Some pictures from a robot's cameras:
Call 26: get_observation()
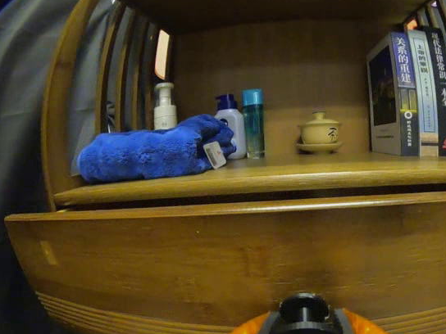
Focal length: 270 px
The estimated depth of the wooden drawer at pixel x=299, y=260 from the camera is 14 cm.
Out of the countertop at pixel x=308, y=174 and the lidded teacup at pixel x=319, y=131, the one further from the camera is the lidded teacup.
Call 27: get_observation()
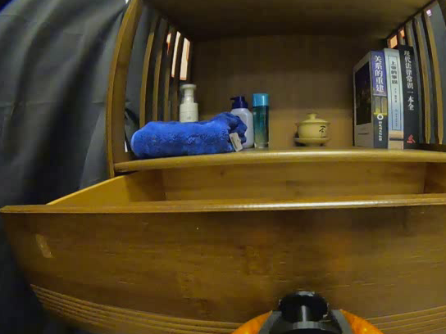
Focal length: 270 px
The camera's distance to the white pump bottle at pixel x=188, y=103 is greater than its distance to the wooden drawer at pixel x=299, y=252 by 51 cm.
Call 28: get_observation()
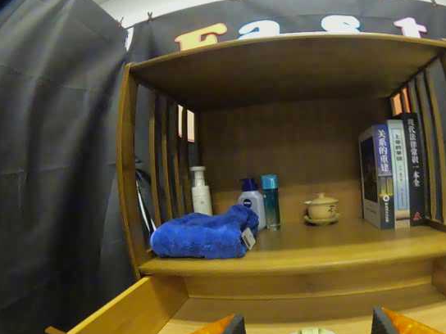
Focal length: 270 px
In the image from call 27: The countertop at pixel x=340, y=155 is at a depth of 32 cm.
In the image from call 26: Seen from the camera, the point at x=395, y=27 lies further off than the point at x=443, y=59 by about 17 cm.
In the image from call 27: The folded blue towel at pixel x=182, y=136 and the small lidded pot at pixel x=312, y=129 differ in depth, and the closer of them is the folded blue towel.
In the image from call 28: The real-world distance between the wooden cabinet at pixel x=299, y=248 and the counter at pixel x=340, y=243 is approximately 7 cm.
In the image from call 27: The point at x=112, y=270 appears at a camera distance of 18 cm.
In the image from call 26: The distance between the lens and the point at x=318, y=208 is 13 cm.
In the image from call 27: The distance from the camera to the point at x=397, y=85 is 44 cm.
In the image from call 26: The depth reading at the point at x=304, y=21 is 53 cm.
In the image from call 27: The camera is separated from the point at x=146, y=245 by 16 cm.
